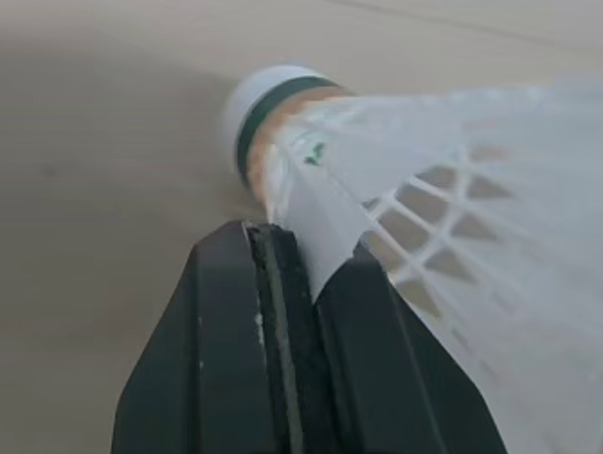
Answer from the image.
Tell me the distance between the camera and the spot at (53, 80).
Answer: approx. 0.140 m
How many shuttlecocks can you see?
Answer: Just one.
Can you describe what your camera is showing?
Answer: It's a close-up, slightly blurry view of my dark gripper jaws at the skirt of a white shuttlecock with a green band near its rounded tip, above a plain beige surface.
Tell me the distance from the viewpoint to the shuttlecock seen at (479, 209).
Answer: approx. 0.124 m
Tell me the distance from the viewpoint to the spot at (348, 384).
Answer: approx. 0.064 m
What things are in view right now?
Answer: I can see a white shuttlecock and the dark jaws of my gripper over a plain beige surface.
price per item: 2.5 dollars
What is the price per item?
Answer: The price per item is 2.5 dollars.
